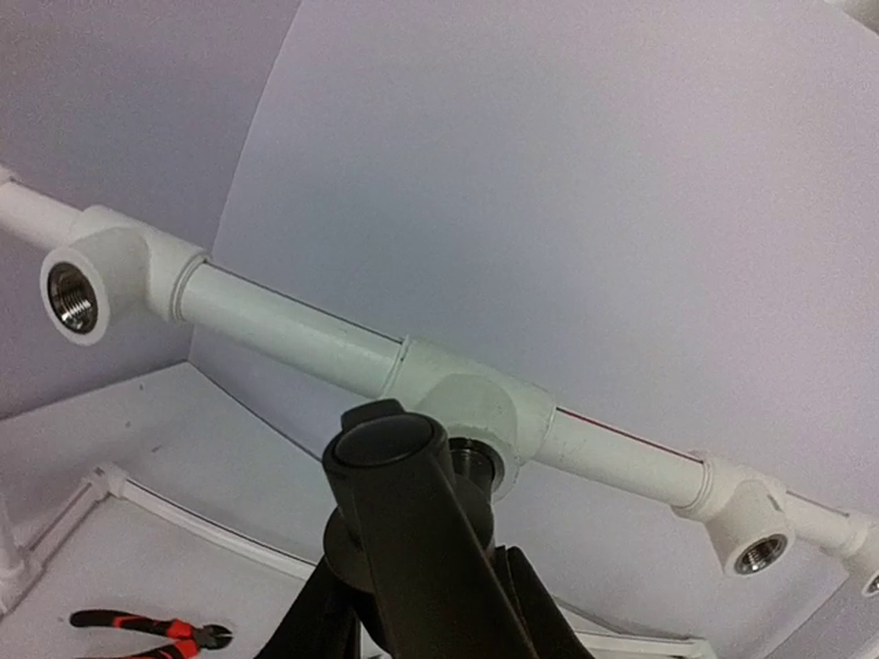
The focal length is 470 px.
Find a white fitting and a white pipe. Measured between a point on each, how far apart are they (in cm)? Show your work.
White fitting: pixel (481, 404), depth ~ 14.8 cm
White pipe: pixel (337, 350), depth ~ 16.1 cm
Offset across the image ~ 5.1 cm
Depth offset = 16.1 - 14.8 = 1.3 cm
Straight-line distance = sqrt(offset across the image**2 + depth offset**2) = sqrt(5.1**2 + 1.3**2) = 5.3 cm
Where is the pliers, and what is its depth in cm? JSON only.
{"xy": [194, 639], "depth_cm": 34.0}
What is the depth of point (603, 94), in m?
0.489
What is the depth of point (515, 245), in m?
0.561
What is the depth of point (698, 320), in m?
0.498
